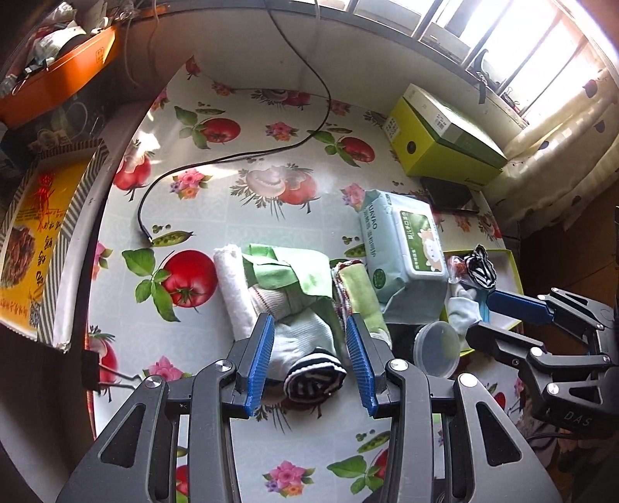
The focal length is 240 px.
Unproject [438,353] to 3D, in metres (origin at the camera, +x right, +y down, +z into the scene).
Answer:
(0.147, 0.106, 0.223)

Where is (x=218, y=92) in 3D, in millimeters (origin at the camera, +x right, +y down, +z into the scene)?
(-175, -329, 359)

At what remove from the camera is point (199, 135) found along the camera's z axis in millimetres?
318

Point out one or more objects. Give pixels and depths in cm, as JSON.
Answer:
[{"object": "black-striped cuff", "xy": [310, 364], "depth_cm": 20.0}, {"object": "white towel roll", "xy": [232, 286], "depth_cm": 21.7}, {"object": "light green cloth", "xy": [290, 271], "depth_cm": 22.0}]

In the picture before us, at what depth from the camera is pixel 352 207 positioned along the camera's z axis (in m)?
0.336

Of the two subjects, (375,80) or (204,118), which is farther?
(375,80)

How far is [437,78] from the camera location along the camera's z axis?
34.4 cm

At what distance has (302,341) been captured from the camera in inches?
8.57

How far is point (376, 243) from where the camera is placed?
28.2 cm

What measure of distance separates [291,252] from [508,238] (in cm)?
87.3

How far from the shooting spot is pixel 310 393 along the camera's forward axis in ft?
0.696

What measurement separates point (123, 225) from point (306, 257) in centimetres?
23.8

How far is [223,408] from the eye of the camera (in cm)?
6.5

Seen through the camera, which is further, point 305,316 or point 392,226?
point 392,226

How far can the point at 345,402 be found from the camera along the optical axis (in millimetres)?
235

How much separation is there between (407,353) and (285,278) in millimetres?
173

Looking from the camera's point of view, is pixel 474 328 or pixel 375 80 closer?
pixel 474 328

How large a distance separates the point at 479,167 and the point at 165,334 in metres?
0.619
